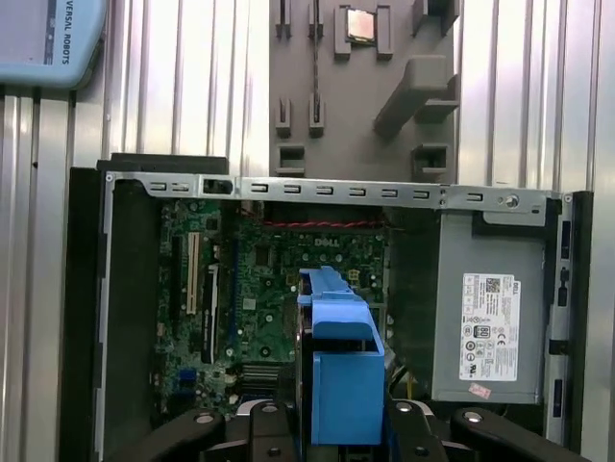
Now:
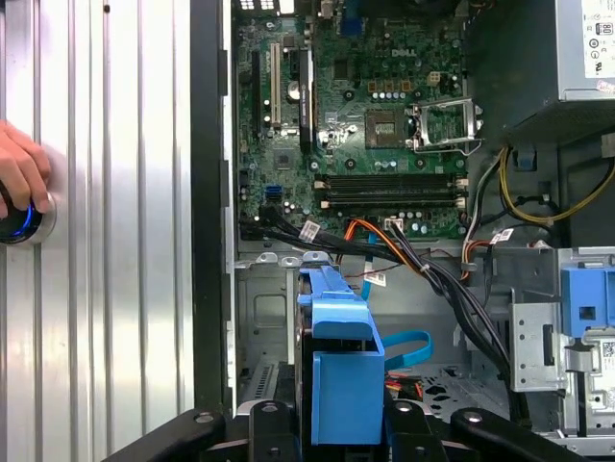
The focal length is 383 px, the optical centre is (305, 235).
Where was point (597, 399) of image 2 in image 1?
out of view
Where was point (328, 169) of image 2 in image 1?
[243, 356]
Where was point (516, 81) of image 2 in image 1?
[412, 332]
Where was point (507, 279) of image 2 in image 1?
out of view
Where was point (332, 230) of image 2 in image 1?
hidden
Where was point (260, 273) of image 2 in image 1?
hidden
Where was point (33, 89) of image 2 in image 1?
out of view
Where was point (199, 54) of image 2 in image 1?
[71, 351]
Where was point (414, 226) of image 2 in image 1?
hidden
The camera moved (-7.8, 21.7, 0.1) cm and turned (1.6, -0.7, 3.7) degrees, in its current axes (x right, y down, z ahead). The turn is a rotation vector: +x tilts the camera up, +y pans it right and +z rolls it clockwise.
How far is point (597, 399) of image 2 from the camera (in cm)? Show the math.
In image 1: out of view, so can't triangulate
Depth by eye ≈ 26.1 cm
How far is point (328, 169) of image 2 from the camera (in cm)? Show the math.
In image 1: (243, 356)
Lens distortion: small
Corrected for the turn = (243, 356) rotated by (-1.6, 0.7, -3.7) degrees = (256, 371)
Disparity in y = 371 − 169 = 202 px
Pixels from centre = 371 − 235 = 136 px
Depth = (focal length × move down − pixels from centre × move ahead) ÷ disparity = (383 × 21.7 − 136 × 0.1) ÷ 202 = (8311.1 − 13.6) ÷ 202 = 8297.5 ÷ 202 = 41.1 cm
